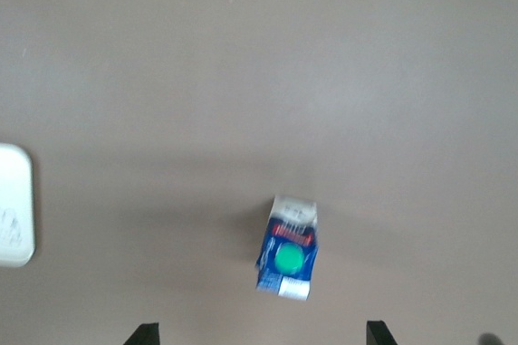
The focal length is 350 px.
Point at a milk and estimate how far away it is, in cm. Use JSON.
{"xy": [288, 249], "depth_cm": 44.5}
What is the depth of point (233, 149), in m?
0.615
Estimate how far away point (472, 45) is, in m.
0.572
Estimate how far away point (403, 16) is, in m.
0.563
